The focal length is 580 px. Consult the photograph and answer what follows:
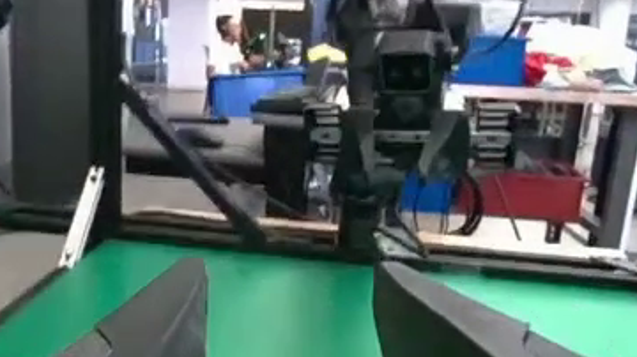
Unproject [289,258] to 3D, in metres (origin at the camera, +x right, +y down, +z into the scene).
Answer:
(-0.043, 0.112, 0.801)

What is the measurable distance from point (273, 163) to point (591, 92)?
178.2 cm

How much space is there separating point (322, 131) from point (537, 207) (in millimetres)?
2228

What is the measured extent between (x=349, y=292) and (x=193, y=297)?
2.103ft

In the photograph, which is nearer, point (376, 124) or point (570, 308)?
point (376, 124)

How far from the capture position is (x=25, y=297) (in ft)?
1.98

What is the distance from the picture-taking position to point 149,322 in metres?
0.07

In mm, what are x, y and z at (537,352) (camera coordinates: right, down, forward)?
(26, 21, 73)

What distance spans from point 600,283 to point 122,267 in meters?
0.62

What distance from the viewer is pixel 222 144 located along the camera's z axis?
1.18 meters

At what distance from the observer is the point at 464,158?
50.8 centimetres

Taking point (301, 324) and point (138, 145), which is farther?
point (138, 145)

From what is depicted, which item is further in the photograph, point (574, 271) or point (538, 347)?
point (574, 271)

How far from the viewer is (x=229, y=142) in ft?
3.94

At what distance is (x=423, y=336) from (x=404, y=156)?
43.9 centimetres

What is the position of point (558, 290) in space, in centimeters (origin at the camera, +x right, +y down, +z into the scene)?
(30.0, 14.3, 77.6)

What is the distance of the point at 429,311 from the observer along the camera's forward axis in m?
0.09

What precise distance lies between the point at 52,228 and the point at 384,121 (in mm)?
561

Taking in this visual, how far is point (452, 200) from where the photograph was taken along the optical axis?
233.7 cm

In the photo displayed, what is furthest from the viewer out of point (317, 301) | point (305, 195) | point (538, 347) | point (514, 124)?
point (305, 195)

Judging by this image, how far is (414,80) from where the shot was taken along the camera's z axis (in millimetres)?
504

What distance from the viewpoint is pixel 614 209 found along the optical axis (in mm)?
2835

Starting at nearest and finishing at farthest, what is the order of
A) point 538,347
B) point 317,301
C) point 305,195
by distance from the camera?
1. point 538,347
2. point 317,301
3. point 305,195
